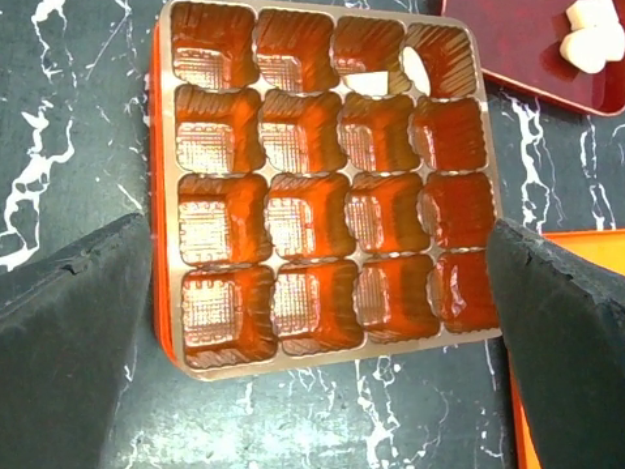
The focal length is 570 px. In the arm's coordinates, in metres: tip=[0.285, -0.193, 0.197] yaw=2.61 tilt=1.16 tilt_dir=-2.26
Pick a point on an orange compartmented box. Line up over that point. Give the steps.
Orange compartmented box: at (326, 190)
Going straight down, the gripper lands at: (223, 265)
Gap right in the image: about 0.058 m
Gap up in the image: about 0.045 m
Image right, in the arm's axes = (cos(yaw), sin(yaw)) = (cos(2.61), sin(2.61)) = (-0.862, 0.507)
Image up, in the arm's axes = (-sin(yaw), cos(yaw)) = (-0.507, -0.862)
Move = gap right * image right + gap up * image up = 0.058 * (-0.862, 0.507) + 0.045 * (-0.507, -0.862) = (-0.073, -0.009) m
New position = tip + move = (0.285, -0.193) + (-0.073, -0.009) = (0.212, -0.202) m
Length of the move = sqrt((-0.073)^2 + (-0.009)^2) = 0.074 m
Lined up before moving (within 0.02 m)? 0.074 >= 0.02, so no
